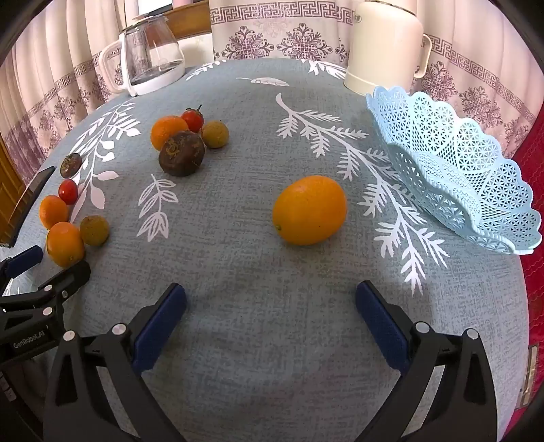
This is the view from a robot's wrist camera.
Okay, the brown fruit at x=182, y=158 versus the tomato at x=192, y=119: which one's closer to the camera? The brown fruit
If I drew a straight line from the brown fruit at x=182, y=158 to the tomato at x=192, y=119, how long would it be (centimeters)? 7.1 centimeters
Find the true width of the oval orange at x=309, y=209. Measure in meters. 0.044 meters
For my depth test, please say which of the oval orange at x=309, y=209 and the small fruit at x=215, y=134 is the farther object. The small fruit
